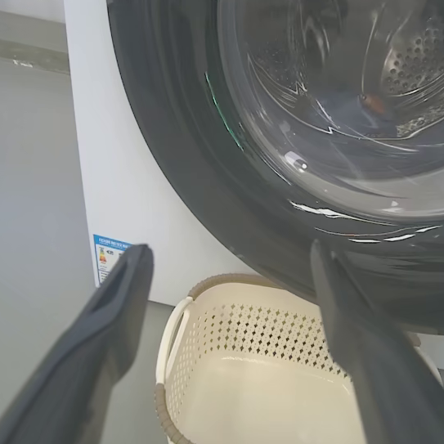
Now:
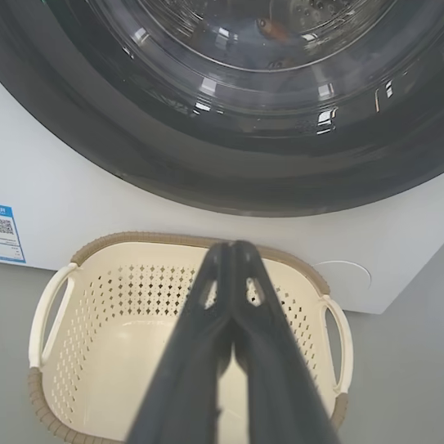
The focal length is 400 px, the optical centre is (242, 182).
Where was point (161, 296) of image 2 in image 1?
[255, 335]
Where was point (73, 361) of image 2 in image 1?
[180, 386]
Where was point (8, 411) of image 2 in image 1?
[122, 425]
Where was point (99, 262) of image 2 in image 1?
[208, 298]
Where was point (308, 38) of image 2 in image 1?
[401, 107]
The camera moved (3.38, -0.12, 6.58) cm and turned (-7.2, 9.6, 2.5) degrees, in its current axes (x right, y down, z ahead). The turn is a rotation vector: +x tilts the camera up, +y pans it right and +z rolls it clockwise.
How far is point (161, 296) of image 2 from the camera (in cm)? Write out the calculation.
Same point in image 1: (255, 335)
Lens distortion: small
Without the rotation = (255, 335) rotated by (7.2, -9.6, -2.5) degrees = (194, 281)
Disparity in x = 194 - 161 = 33 px
Pixels from centre = 194 - 242 = -48 px
Depth = (focal length * move right - pixels from centre * move ahead) / disparity = (400 * 3.38 - (-48) * 6.58) / 33 = (1352 - (-315.84)) / 33 = 1667.84 / 33 = 50.5 cm
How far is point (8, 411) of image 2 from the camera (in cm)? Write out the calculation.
Same point in image 1: (122, 425)
Lens distortion: too large to triangulate
Estimated depth ~ 40.9 cm
